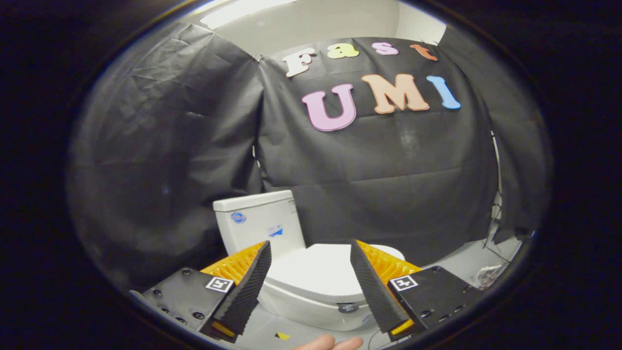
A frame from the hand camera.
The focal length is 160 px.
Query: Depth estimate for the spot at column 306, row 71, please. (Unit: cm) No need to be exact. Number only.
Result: 89
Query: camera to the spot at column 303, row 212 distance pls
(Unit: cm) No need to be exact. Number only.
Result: 90
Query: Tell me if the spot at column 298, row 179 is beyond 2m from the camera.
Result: no
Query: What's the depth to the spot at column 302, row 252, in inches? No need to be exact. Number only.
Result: 23
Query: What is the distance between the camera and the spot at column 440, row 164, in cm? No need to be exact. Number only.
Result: 64
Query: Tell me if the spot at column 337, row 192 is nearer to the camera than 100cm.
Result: yes
